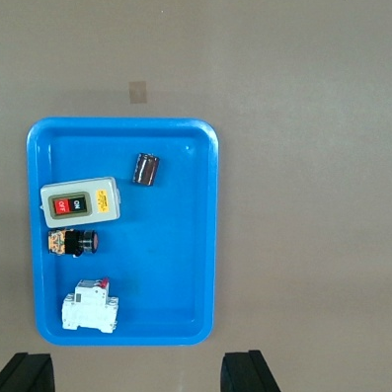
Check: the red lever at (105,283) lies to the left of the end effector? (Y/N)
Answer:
Y
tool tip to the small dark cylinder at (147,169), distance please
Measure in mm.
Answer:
It measures 399 mm.
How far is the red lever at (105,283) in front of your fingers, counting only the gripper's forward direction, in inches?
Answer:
15.8 in ahead.
